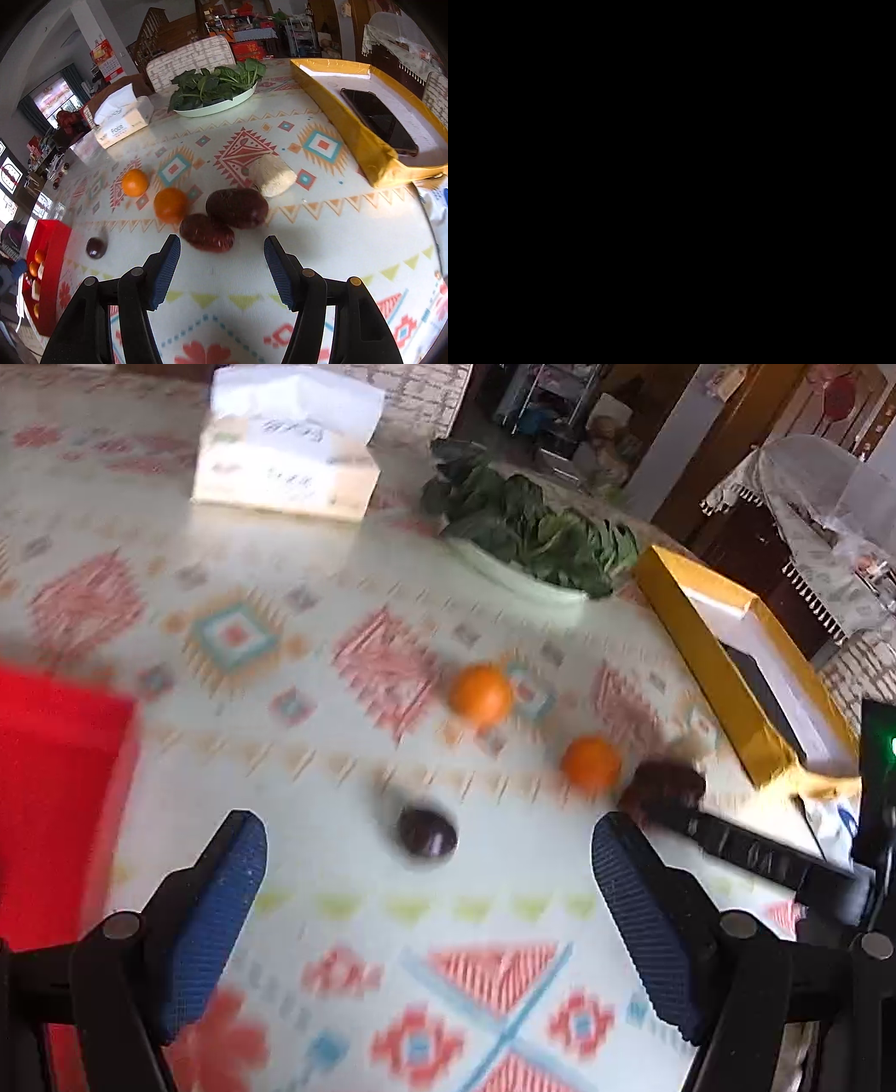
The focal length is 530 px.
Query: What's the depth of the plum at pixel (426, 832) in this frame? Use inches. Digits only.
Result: 8.7
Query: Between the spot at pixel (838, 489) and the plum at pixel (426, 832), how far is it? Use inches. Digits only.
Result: 67.6
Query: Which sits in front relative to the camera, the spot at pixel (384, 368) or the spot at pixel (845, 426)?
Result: spot at pixel (384, 368)
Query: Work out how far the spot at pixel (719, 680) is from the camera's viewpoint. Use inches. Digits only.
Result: 17.0
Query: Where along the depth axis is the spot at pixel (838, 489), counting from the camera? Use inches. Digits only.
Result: 45.6
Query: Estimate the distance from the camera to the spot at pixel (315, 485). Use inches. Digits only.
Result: 13.7
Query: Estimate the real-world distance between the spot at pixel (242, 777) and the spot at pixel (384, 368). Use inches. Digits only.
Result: 31.2
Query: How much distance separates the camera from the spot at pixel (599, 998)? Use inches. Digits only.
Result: 8.7
